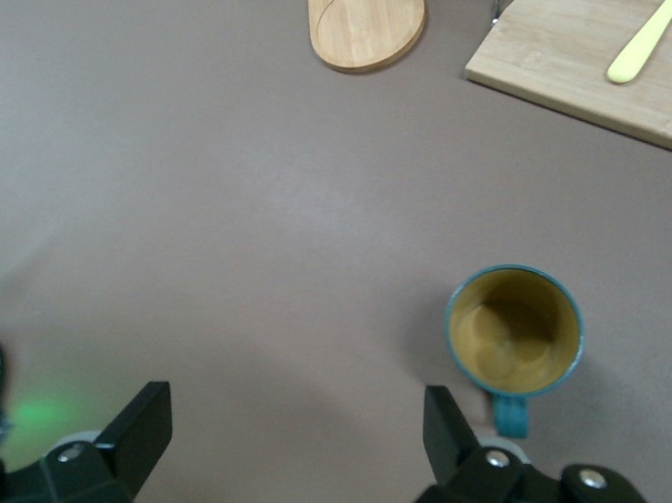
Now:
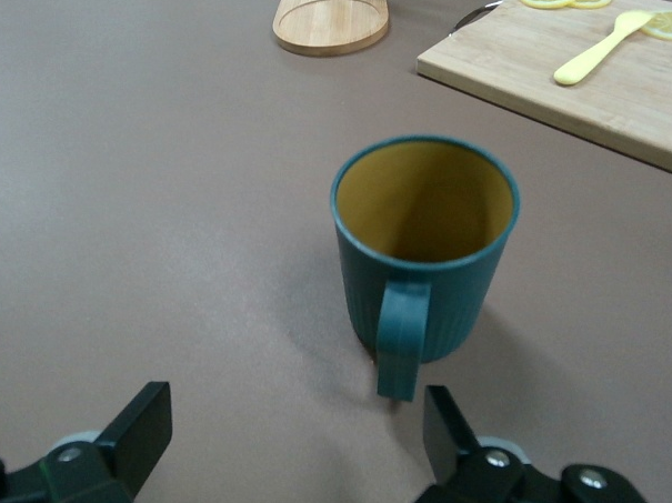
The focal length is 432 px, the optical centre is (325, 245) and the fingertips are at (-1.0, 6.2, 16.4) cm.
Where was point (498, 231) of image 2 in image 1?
[568, 334]
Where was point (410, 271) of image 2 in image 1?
[512, 397]
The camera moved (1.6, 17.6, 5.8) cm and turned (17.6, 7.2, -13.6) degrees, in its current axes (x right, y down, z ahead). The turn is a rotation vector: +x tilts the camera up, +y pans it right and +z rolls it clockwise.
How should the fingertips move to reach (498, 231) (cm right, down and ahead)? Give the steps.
Same point in image 1: (568, 334)
Lens distortion: small
Without the rotation = (568, 334) rotated by (-17.6, -7.2, 13.6) degrees = (483, 531)
Parallax in y = 531 - 231 = 300 px
Pixels from centre = 531 - 245 = 286 px
Depth = (focal length * move down - pixels from centre * move ahead) / parallax = (432 * 17.6 - 286 * 5.8) / 300 = (7603.2 - 1658.8) / 300 = 5944.4 / 300 = 19.8 cm
Right of the camera = (x - centre x) * depth / focal length = (498 - 325) * 19.8 / 432 = 7.9 cm
Down from the camera = (y - centre y) * depth / focal length = (231 - 245) * 19.8 / 432 = -0.6 cm
Offset = (right, down, depth) - fingertips = (7.9, -0.6, 19.8) - (-1.0, 6.2, 16.4) = (8.9, -6.8, 3.4) cm
Between the fingers? no
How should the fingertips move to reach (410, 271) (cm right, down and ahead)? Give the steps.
Same point in image 1: (512, 397)
Lens distortion: small
Without the rotation = (512, 397) rotated by (-17.6, -7.2, 13.6) degrees = (416, 600)
Parallax in y = 600 - 271 = 329 px
Pixels from centre = 600 - 245 = 355 px
Depth = (focal length * move down - pixels from centre * move ahead) / parallax = (432 * 17.6 - 355 * 5.8) / 329 = (7603.2 - 2059) / 329 = 5544.2 / 329 = 16.9 cm
Right of the camera = (x - centre x) * depth / focal length = (410 - 325) * 16.9 / 432 = 3.3 cm
Down from the camera = (y - centre y) * depth / focal length = (271 - 245) * 16.9 / 432 = 1.0 cm
Offset = (right, down, depth) - fingertips = (3.3, 1.0, 16.9) - (-1.0, 6.2, 16.4) = (4.3, -5.2, 0.5) cm
Between the fingers? no
